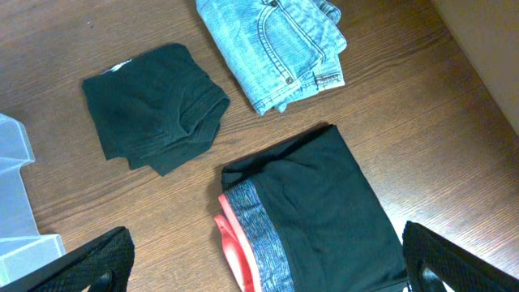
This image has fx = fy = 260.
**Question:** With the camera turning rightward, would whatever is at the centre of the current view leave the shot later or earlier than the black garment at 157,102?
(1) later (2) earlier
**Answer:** 1

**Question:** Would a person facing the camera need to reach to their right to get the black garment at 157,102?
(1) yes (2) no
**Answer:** 1

